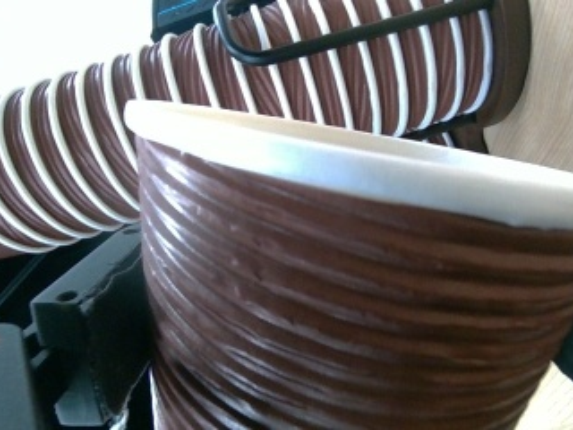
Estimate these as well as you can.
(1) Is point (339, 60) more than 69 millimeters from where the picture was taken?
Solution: yes
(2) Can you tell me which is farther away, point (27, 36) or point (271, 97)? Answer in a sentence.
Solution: Given point (27, 36) and point (271, 97), the farther one from the lens is point (27, 36).
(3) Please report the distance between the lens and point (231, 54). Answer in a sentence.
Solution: The distance between the camera and point (231, 54) comes out to 172 millimeters.
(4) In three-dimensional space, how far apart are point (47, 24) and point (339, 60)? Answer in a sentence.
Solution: Measured point to point, point (47, 24) and point (339, 60) are 2806 millimeters apart.
